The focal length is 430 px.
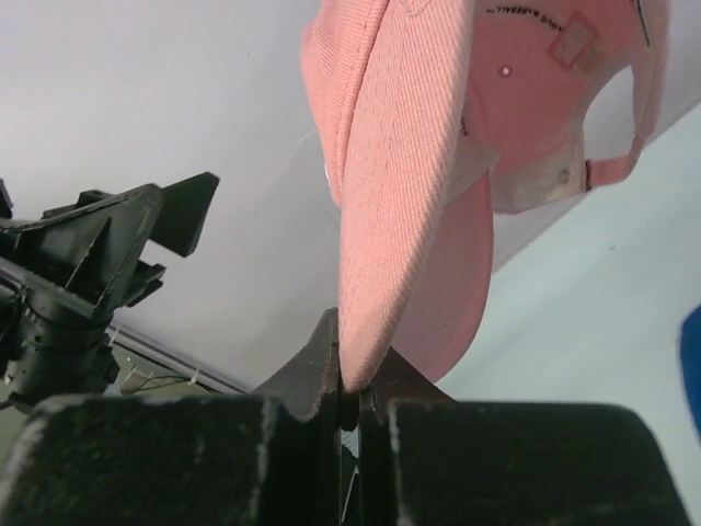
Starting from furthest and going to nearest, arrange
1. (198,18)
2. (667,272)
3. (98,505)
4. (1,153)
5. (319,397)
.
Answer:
(1,153) → (198,18) → (667,272) → (319,397) → (98,505)

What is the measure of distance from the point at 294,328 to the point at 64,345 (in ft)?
1.557

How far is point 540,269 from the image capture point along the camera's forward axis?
568 millimetres

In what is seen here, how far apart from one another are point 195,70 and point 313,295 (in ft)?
1.253

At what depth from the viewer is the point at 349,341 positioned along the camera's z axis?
9.1 centimetres

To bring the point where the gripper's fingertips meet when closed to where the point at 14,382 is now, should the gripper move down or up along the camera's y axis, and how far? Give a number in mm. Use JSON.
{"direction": "down", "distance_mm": 73}

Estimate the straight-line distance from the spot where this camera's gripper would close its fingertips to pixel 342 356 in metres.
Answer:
0.058

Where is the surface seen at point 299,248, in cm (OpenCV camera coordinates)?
(-8.9, -2.9, 68.6)

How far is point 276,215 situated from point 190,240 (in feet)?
0.978

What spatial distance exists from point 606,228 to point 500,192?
39.2 cm

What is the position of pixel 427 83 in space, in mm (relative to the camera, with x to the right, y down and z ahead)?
(12, -31, 73)

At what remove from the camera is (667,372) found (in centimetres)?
37.6

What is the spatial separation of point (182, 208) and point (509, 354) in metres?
0.409

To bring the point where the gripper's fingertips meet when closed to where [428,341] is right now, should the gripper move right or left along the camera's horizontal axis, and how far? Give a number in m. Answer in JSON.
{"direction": "right", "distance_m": 0.029}

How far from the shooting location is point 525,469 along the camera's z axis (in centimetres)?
3.0

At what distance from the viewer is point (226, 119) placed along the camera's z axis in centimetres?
57.0

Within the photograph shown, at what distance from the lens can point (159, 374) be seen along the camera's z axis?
2.488 ft

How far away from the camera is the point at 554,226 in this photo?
0.594 m

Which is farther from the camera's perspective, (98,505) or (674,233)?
(674,233)

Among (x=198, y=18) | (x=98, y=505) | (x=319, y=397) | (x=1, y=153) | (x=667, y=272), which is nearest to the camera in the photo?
(x=98, y=505)

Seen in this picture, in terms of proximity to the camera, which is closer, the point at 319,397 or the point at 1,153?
the point at 319,397

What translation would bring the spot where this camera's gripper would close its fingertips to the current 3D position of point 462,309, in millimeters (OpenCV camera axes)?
(44, 1, 22)

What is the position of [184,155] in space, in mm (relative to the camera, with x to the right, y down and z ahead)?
(-238, -155, 594)

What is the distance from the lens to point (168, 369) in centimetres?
77.1

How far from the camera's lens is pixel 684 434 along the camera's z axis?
342mm

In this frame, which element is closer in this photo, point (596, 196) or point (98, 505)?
point (98, 505)

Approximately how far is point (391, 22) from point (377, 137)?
0.87 inches
